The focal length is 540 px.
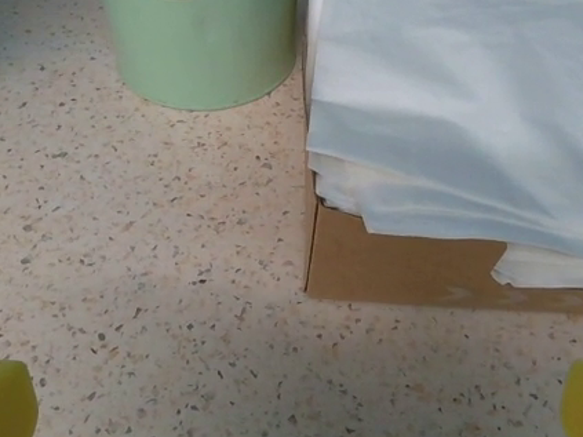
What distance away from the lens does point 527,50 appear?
24.2 centimetres

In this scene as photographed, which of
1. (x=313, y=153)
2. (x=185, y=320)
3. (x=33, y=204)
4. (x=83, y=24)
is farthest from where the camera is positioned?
(x=83, y=24)

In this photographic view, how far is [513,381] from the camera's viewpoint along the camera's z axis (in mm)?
201

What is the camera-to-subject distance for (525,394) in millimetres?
198

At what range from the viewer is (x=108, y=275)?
222mm

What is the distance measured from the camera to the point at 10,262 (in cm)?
22.3

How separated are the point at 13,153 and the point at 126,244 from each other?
8.4 centimetres

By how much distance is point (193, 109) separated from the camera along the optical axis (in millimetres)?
283

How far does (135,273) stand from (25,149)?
9.6cm

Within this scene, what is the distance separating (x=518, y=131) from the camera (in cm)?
20.6

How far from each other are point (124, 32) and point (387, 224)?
6.81 inches

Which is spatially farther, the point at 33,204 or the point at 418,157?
the point at 33,204

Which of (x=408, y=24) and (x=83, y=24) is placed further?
(x=83, y=24)

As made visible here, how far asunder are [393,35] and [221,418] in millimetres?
174

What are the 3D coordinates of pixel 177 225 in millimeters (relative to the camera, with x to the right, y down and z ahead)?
(-50, 3, 238)

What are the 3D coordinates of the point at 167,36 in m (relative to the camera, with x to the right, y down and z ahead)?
(-0.059, -0.086, 0.250)

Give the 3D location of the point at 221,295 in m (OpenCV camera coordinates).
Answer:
(-0.028, 0.031, 0.218)

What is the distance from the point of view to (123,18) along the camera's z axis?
25.2 centimetres

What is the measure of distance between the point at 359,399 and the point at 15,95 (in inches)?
9.27

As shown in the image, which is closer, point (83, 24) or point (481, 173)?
point (481, 173)

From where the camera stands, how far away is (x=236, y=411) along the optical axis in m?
0.190

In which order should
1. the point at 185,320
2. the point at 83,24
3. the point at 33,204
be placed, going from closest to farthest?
the point at 185,320
the point at 33,204
the point at 83,24

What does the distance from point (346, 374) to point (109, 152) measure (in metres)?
0.155
